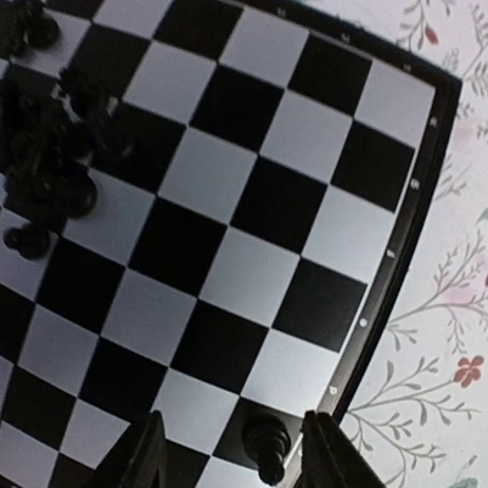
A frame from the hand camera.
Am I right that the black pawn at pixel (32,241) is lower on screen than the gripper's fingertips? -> no
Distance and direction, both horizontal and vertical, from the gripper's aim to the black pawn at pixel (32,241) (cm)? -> left: 8.3, up: 1.1
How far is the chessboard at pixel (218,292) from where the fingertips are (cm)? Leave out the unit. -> 7.4
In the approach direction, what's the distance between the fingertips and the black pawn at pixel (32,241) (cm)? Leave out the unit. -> 7.7
